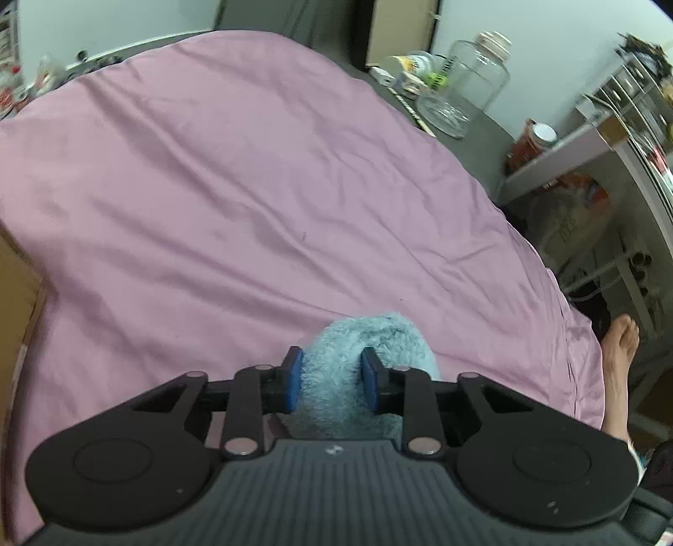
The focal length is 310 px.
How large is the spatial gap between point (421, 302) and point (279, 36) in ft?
1.513

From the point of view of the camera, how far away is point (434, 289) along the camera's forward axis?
27.0 centimetres

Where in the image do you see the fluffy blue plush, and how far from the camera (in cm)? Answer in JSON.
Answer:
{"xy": [374, 339], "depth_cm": 14.7}

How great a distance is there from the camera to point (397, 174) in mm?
321

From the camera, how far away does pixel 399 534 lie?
0.038 m

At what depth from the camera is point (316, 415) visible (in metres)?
0.128

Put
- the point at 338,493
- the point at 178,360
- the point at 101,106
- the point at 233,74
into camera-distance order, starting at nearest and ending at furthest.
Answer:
the point at 338,493, the point at 178,360, the point at 101,106, the point at 233,74

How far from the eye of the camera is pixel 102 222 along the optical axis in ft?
0.585

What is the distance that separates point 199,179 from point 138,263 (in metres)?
0.087

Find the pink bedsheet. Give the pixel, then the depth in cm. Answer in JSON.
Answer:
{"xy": [253, 188], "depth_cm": 24.2}

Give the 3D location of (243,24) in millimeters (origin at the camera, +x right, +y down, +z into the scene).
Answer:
(-388, -1115, 978)

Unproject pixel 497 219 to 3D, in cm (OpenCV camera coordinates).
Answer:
(20.5, -7.6, 34.7)

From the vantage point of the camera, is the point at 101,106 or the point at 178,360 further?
the point at 101,106

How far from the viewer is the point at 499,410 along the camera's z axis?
2.94 inches

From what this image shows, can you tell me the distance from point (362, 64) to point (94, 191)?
0.547 metres

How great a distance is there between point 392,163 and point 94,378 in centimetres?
33.6

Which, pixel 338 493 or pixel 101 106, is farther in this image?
pixel 101 106

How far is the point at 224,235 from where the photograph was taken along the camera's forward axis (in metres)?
0.214

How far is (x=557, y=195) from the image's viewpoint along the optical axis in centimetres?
59.6
